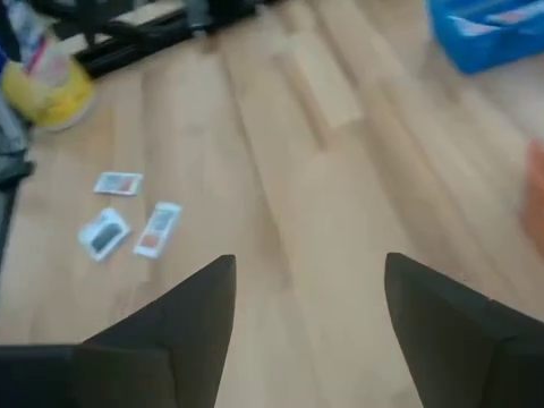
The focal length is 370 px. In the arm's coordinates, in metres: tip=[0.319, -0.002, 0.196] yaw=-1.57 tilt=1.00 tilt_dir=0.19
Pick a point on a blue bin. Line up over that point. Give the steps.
Blue bin: at (482, 51)
Where the gripper would land: (369, 385)
Gap right in the image ≈ 0.159 m
Gap up in the image ≈ 0.303 m
Image right, in the arm's axes = (cos(yaw), sin(yaw)) = (cos(-1.57), sin(-1.57)) = (0.001, -1.000)
Image up, in the arm's axes = (-sin(yaw), cos(yaw)) = (1.000, 0.001)
Move = gap right × image right + gap up × image up = 0.159 × (0.001, -1.000) + 0.303 × (1.000, 0.001) = (0.303, -0.159) m
Target = tip + move = (0.319, -0.002) + (0.303, -0.159) = (0.622, -0.161) m
Distance to move = √(0.303² + (-0.159)²) = 0.342 m
Lined up already (within 0.02 m)? 0.342 ≥ 0.02, so no
